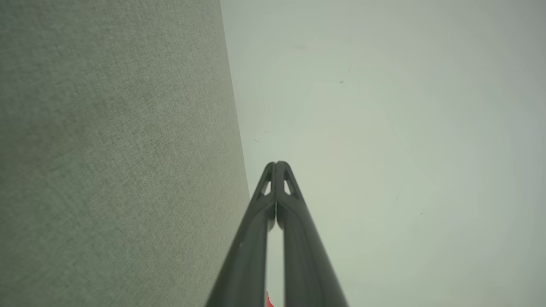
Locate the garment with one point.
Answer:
(269, 303)

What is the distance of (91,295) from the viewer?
13.7cm
